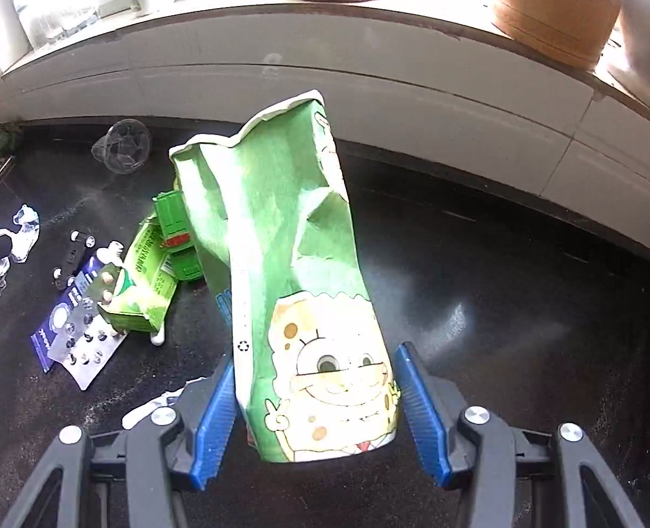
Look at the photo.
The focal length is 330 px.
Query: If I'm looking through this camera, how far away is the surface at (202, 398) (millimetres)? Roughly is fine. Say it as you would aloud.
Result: Eighty-two millimetres.
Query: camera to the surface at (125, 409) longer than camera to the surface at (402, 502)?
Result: Yes.
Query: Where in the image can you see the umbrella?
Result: Not visible.
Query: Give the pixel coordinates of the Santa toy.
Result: Santa toy not visible.
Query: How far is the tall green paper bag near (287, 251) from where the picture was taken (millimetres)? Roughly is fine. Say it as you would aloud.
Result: One hundred twelve millimetres.
